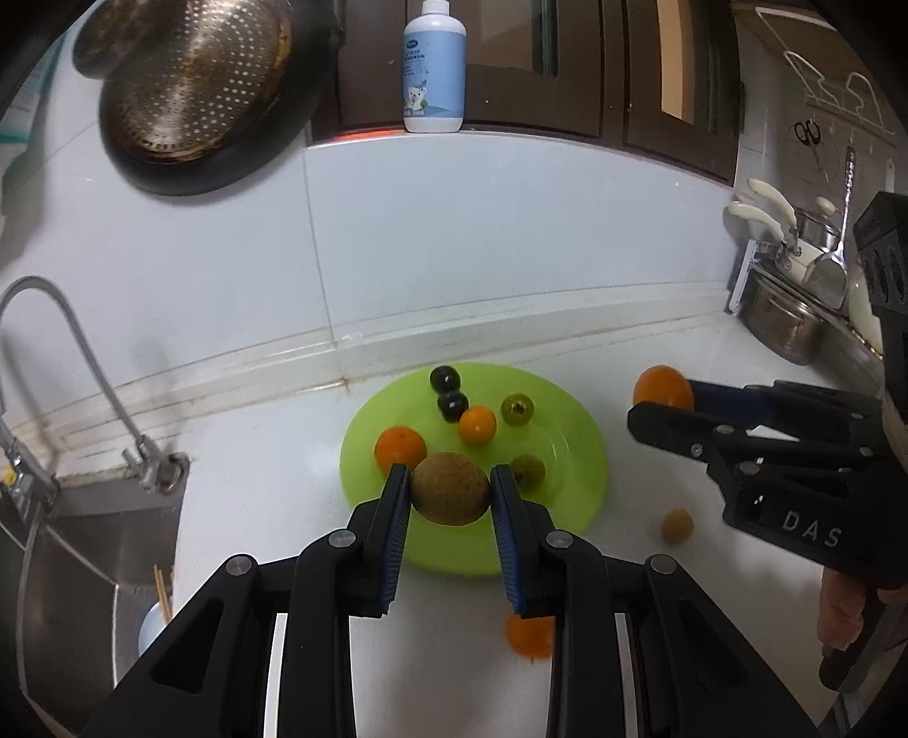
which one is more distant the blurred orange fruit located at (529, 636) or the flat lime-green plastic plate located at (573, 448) The flat lime-green plastic plate is more distant.
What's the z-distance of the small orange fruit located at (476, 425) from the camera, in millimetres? Approximately 278 mm.
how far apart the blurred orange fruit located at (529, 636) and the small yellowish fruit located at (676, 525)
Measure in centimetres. It's about 14.0 cm.
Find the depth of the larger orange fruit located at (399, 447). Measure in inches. It's about 9.9 in away.
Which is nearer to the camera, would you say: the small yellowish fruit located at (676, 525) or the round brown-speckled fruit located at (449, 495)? The nearer one is the round brown-speckled fruit.
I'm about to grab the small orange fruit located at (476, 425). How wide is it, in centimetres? About 3.2 cm, judging by the image.
